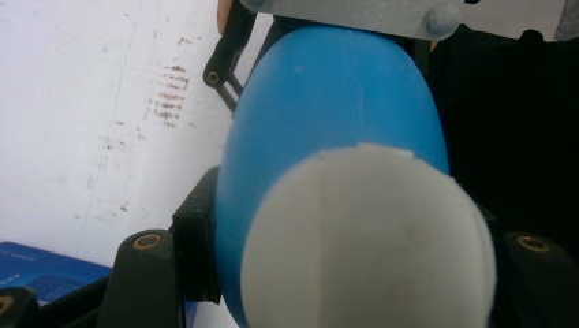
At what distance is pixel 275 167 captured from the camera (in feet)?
0.24

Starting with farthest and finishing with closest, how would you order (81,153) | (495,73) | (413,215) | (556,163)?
(495,73), (81,153), (556,163), (413,215)

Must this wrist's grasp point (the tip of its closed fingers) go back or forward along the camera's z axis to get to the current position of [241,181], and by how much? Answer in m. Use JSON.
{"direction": "back", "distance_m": 0.034}

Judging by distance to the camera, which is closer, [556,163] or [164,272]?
[164,272]

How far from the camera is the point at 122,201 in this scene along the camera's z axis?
360 mm

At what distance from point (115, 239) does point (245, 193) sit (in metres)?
0.36

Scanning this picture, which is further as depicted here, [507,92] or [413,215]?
[507,92]

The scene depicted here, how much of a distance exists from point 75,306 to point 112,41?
1.193ft

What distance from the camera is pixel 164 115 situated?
353 millimetres

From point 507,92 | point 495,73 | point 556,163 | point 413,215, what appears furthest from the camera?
point 495,73

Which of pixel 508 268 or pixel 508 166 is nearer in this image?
pixel 508 268

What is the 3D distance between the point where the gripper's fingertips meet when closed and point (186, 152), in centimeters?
27.9

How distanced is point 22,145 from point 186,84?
0.694 feet

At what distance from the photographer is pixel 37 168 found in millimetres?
356

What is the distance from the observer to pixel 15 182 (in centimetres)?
35.7

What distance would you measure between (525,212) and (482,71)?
0.20 meters

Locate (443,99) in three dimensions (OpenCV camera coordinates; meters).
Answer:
(0.230, -0.098, 0.442)

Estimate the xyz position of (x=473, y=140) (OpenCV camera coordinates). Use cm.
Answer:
(25.7, -3.4, 41.2)

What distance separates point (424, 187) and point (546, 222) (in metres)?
0.37

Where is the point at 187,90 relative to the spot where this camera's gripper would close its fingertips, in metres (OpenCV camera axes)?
(-0.131, -0.095, 0.238)

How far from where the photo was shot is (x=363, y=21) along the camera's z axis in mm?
103

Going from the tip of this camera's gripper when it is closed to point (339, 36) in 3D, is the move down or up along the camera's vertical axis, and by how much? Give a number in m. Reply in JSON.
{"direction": "up", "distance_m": 0.049}

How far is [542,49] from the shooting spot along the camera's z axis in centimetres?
39.5

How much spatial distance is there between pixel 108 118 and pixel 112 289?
0.35 m

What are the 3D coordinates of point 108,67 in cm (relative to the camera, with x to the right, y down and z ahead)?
(-21.5, -11.5, 34.8)

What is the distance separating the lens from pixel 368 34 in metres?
0.10

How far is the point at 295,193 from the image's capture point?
6.4 centimetres
